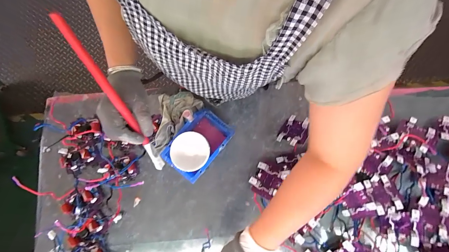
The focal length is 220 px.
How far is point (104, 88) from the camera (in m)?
0.335
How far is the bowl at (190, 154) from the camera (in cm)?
54.2
